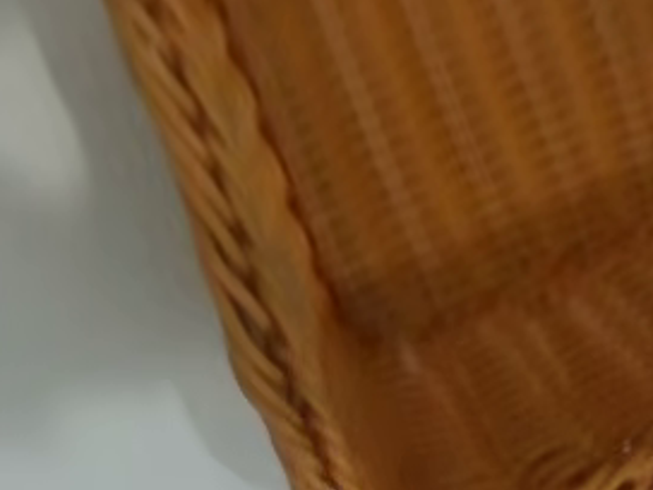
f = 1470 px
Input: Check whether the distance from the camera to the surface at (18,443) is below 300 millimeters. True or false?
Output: false
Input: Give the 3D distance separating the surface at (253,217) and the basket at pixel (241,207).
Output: 6 millimeters
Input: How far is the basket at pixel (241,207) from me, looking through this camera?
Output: 323 millimeters
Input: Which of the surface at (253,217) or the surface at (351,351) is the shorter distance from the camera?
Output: the surface at (253,217)
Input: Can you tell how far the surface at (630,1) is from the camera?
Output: 405 millimeters
